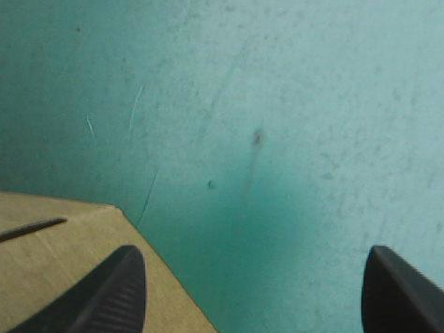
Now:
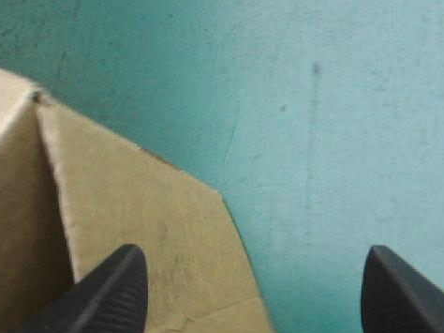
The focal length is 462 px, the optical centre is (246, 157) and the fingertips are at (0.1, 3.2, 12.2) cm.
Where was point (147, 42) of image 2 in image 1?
[43, 63]
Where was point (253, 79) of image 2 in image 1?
[178, 138]
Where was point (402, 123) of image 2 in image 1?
[344, 222]
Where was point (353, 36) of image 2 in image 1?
[308, 102]
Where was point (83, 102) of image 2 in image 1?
out of view
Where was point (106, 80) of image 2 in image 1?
out of view
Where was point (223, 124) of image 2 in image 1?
[134, 193]
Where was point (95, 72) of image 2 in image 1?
out of view
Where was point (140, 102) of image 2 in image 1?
[27, 147]
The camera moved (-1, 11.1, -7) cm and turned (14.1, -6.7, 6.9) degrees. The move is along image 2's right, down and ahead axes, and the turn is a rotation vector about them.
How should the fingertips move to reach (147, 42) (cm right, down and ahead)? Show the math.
Same point in image 1: (43, 63)
Lens distortion: small
Without the rotation = (43, 63) rotated by (-14.1, 6.7, -6.9) degrees = (104, 200)
Parallax in y = 200 − 42 = 158 px
Pixels from centre = 200 − 157 = 43 px
Depth = (focal length × move down − pixels from centre × move ahead) / parallax = (462 × 11.1 − 43 × (-7)) / 158 = (5128.2 − (-301)) / 158 = 5429.2 / 158 = 34.4 cm
Right of the camera = (x − centre x) × depth / focal length = (147 − 246) × 34.4 / 462 = -7.4 cm
Down from the camera = (y − centre y) × depth / focal length = (42 − 157) × 34.4 / 462 = -8.6 cm
From the fingertips = (right, down, depth) − fingertips = (-7.4, -8.6, 34.4) − (0.1, 3.2, 12.2) = (-7.5, -11.8, 22.2) cm
Would closing now pinch that exact spot? no
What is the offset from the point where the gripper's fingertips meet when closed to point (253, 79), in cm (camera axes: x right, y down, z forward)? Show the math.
Same point in image 1: (178, 138)
Lens distortion: small
Without the rotation = (178, 138) rotated by (-14.1, 6.7, -6.9) degrees = (237, 258)
Parallax in y = 258 − 79 = 179 px
Pixels from centre = 258 − 157 = 101 px
Depth = (focal length × move down − pixels from centre × move ahead) / parallax = (462 × 11.1 − 101 × (-7)) / 179 = (5128.2 − (-707)) / 179 = 5835.2 / 179 = 32.6 cm
Right of the camera = (x − centre x) × depth / focal length = (253 − 246) × 32.6 / 462 = 0.5 cm
Down from the camera = (y − centre y) × depth / focal length = (79 − 157) × 32.6 / 462 = -5.5 cm
From the fingertips = (right, down, depth) − fingertips = (0.5, -5.5, 32.6) − (0.1, 3.2, 12.2) = (0.4, -8.7, 20.4) cm
Would closing now pinch that exact spot? no
